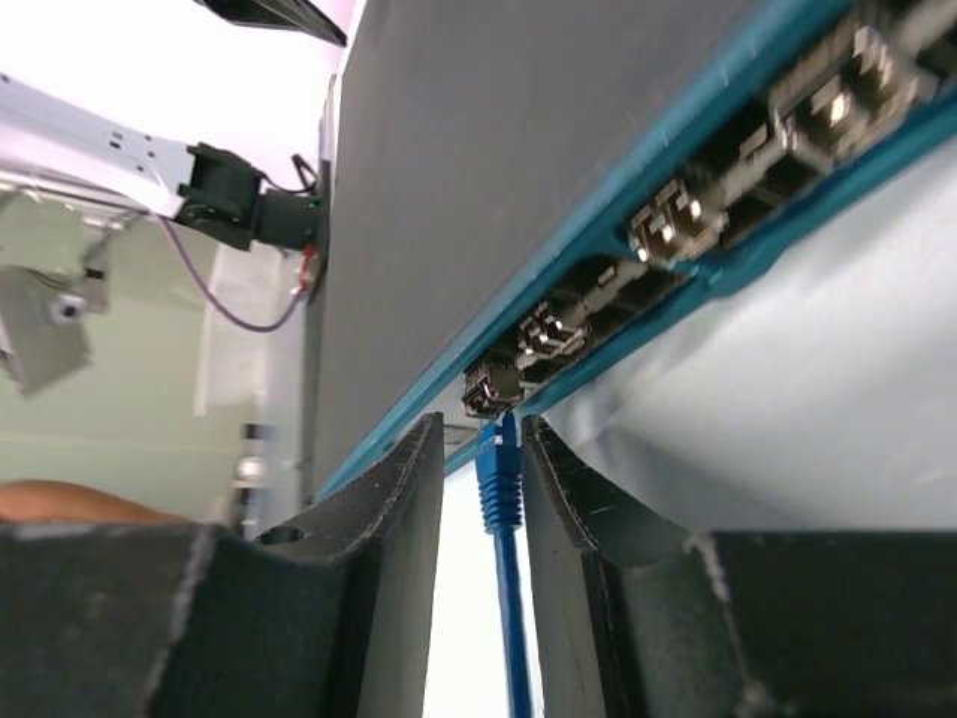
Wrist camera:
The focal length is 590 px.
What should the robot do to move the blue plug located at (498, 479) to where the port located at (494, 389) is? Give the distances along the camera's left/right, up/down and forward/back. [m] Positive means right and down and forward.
[0.00, -0.02, -0.01]
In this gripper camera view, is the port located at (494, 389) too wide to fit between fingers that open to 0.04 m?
no
